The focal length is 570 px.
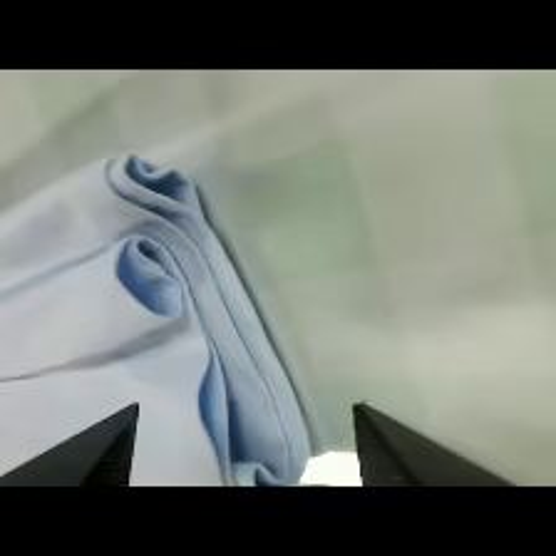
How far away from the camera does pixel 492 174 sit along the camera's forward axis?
15.0 centimetres

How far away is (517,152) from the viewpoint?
0.144 metres

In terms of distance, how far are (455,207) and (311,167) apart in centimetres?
4.6

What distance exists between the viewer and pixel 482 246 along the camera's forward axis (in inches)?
6.30

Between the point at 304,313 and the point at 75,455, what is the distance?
0.315 feet

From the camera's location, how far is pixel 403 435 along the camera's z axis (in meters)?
0.165

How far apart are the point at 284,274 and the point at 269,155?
0.140 ft

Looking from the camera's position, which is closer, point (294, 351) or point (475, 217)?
point (475, 217)

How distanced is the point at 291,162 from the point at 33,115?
0.124 m

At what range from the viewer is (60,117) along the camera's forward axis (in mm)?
232

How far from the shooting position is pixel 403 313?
0.605 feet

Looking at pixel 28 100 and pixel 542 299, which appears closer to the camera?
pixel 542 299

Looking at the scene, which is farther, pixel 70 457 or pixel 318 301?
pixel 318 301

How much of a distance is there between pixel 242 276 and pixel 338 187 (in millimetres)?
57

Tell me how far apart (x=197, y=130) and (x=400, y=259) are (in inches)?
3.25

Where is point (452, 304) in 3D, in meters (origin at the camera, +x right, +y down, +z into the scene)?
(0.064, -0.001, 0.173)

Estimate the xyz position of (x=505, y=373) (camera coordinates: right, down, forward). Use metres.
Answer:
(0.080, 0.020, 0.174)

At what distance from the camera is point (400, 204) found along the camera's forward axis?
0.551 ft

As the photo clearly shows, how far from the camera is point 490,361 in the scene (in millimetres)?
175

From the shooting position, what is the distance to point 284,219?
194 millimetres

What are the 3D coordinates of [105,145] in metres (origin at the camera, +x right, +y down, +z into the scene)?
(-0.054, -0.065, 0.225)
